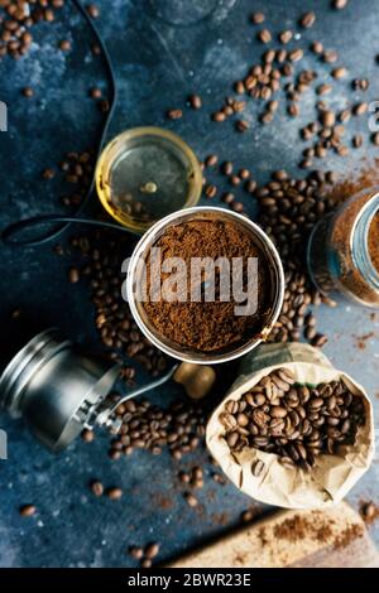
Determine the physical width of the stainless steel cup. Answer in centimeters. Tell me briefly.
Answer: I'd put it at 8.6 cm.
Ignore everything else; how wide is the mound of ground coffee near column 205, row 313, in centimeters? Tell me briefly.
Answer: About 7.2 cm.
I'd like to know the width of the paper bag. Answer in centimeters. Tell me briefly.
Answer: 9.9 cm wide.
